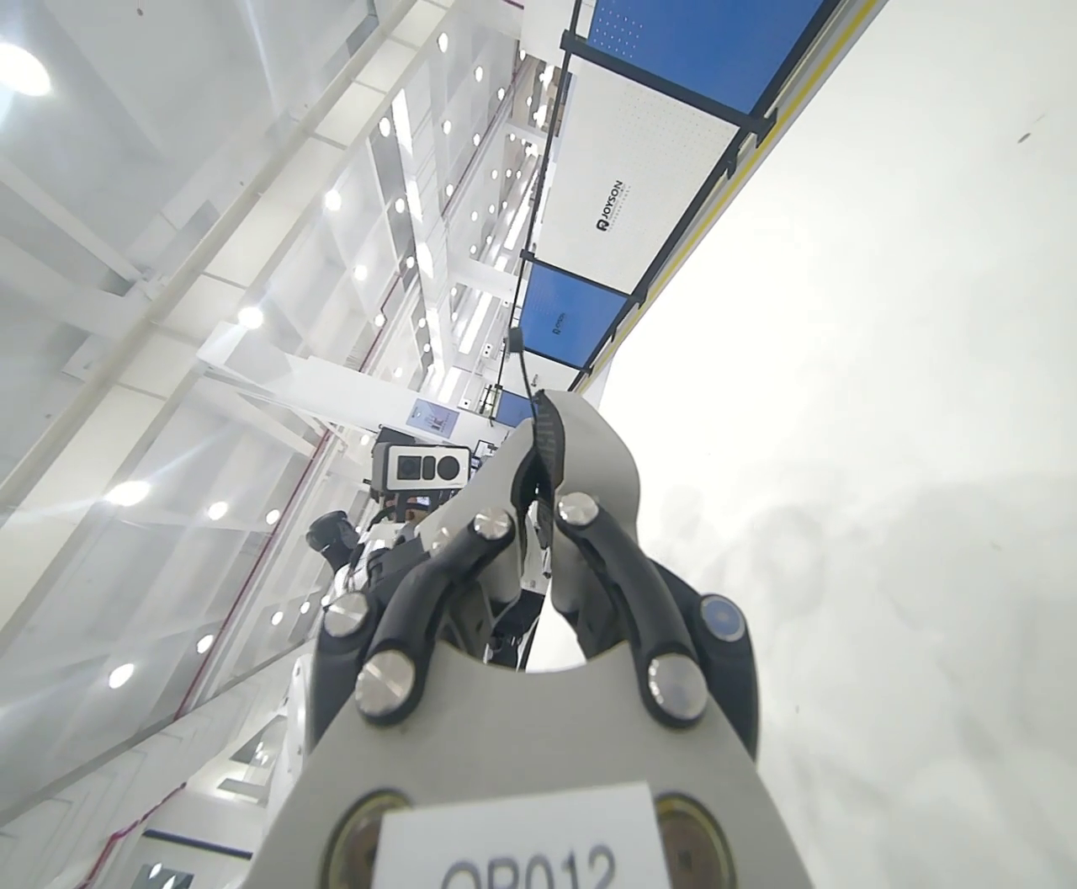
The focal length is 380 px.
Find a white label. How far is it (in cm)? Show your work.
Pixel: (596, 838)
Edge pixels: (380, 835), (659, 835)
Apparent size = 659 - 380 = 279 px
Real size ≈ 3.5 cm
Depth = focal length * real size / apparent size = 380 * 3.5 / 279 = 4.8 cm
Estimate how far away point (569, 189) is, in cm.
249.1
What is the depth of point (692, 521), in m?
0.279
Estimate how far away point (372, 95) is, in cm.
412.3
